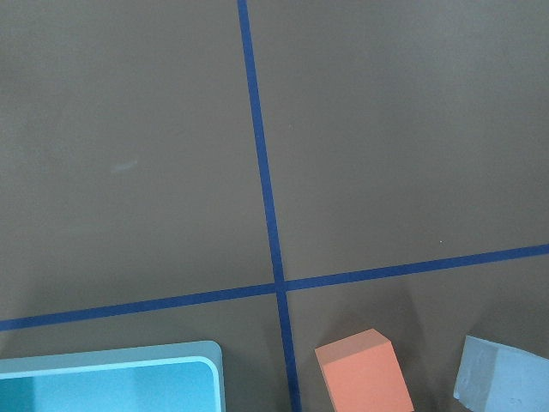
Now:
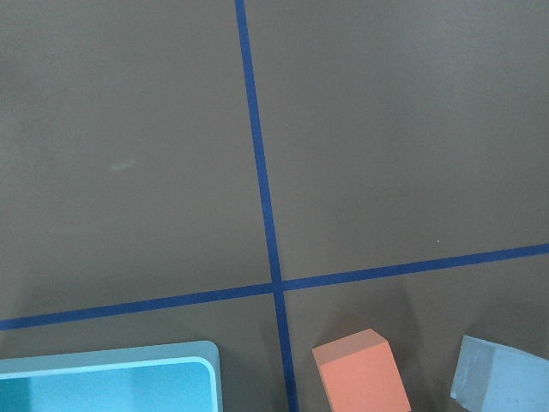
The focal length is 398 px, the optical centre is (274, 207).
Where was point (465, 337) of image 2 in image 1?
[467, 338]
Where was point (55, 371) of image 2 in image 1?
[59, 370]
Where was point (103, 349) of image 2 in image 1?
[106, 349]
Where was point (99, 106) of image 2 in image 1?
[102, 106]
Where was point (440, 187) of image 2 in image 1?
[443, 187]
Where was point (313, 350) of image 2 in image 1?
[316, 350]
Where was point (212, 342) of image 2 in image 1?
[215, 342]
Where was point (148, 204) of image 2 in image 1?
[151, 205]
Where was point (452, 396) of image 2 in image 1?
[455, 396]
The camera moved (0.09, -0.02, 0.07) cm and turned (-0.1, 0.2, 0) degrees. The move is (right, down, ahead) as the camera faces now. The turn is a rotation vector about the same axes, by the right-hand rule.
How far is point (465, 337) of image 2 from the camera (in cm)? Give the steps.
In image 1: (467, 338)
Lens distortion: small
Corrected for the turn = (467, 338) rotated by (0.1, -0.2, 0) degrees = (465, 337)
Disparity in x = 465 - 465 = 0 px, too small to triangulate
Depth by eye ≈ 39.7 cm
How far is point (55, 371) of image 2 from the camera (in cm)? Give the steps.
In image 1: (59, 370)
Lens distortion: small
Corrected for the turn = (59, 370) rotated by (0.1, -0.2, 0) degrees = (57, 369)
Disparity in x = 57 - 55 = 2 px, too small to triangulate
Depth by eye ≈ 30.4 cm
